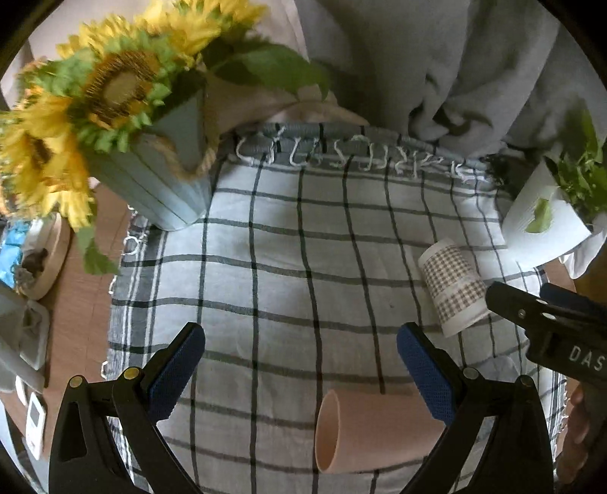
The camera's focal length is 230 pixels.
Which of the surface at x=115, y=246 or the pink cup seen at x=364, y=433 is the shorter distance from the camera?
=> The pink cup seen at x=364, y=433.
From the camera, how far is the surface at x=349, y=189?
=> 30.6 centimetres.
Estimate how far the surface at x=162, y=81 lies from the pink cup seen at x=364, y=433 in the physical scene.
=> 24.0 centimetres.
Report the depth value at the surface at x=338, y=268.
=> 25.3 centimetres.
